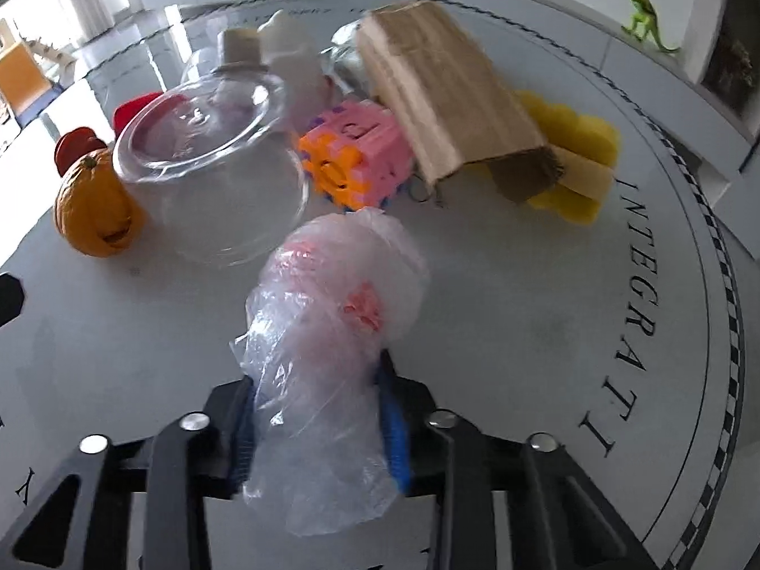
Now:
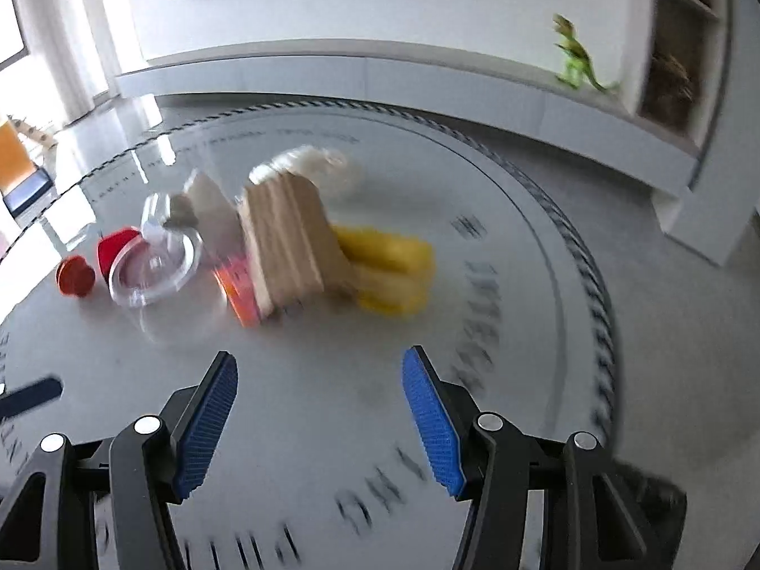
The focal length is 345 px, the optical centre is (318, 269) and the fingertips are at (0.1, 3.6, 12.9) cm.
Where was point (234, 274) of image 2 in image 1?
[343, 134]
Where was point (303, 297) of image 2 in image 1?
[496, 159]
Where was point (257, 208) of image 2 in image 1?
[403, 34]
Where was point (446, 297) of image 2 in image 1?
[608, 216]
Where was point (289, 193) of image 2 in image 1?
[447, 24]
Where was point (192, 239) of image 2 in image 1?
[268, 86]
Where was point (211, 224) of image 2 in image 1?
[293, 74]
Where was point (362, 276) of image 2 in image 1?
[556, 151]
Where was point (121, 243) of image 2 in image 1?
[142, 104]
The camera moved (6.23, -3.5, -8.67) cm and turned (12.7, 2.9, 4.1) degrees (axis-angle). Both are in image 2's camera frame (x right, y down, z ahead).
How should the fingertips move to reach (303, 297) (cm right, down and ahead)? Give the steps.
Match in image 1: (496, 159)
Lens distortion: too large to triangulate
Depth by eye ≈ 18.8 cm
Right of the camera = (x - centre x) · depth / focal length = (303 - 318) · 18.8 / 345 = -0.8 cm
Down from the camera = (y - centre y) · depth / focal length = (297 - 269) · 18.8 / 345 = 1.5 cm
From the fingertips = (right, down, depth) - fingertips = (-0.8, 1.5, 18.8) - (0.1, 3.6, 12.9) = (-0.9, -2.1, 5.9) cm
If I closed now, would that point be between the fingertips? no
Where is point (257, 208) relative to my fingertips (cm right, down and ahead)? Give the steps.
Match in image 1: (403, 34)
Lens distortion: too large to triangulate
Depth by eye ≈ 22.2 cm
Right of the camera = (x - centre x) · depth / focal length = (257 - 318) · 22.2 / 345 = -3.9 cm
Down from the camera = (y - centre y) · depth / focal length = (208 - 269) · 22.2 / 345 = -3.9 cm
From the fingertips = (right, down, depth) - fingertips = (-3.9, -3.9, 22.2) - (0.1, 3.6, 12.9) = (-4.0, -7.5, 9.3) cm
If I closed now, would that point be between the fingertips? no
